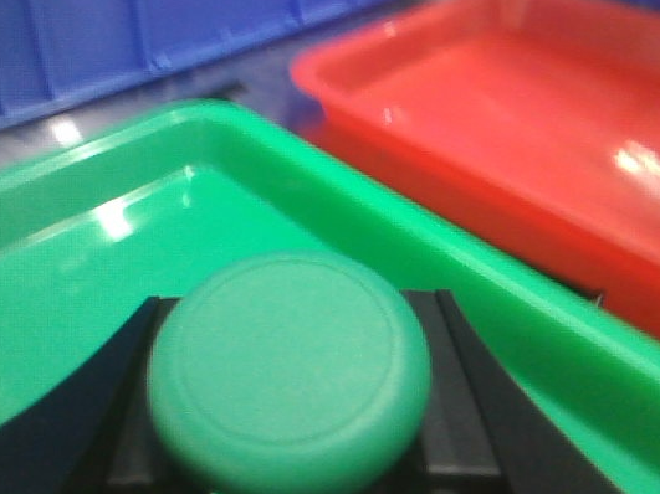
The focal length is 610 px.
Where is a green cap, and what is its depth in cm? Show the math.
Location: (288, 376)
Opposite edges: (147, 379), (430, 379)
Span in the image = 430 - 147 = 283 px
Actual span ~ 3.5 cm
Depth = focal length * actual span / span in the image = 610 * 3.5 / 283 = 7.5 cm
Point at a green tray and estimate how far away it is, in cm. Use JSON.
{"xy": [64, 271], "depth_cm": 26.7}
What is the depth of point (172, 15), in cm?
40.5
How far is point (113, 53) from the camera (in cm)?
38.8
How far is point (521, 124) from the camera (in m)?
0.363
